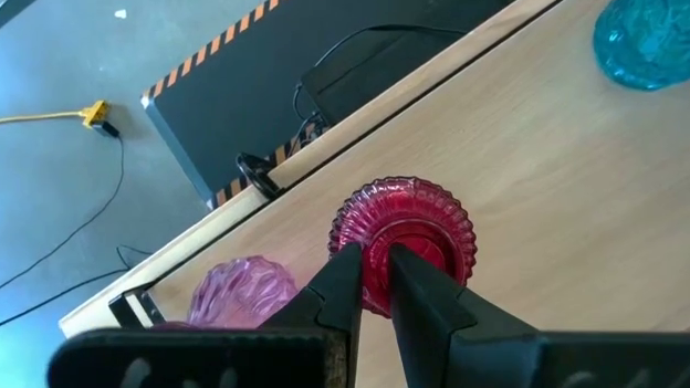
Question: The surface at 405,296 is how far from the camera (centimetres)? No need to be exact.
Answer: ~9 cm

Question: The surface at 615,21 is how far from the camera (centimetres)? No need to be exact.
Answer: ~20 cm

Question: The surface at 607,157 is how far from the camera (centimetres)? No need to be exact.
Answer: ~22 cm

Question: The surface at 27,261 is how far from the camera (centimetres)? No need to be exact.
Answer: ~133 cm

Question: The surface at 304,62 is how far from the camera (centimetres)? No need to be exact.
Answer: ~121 cm

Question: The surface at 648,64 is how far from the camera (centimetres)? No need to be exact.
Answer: ~19 cm

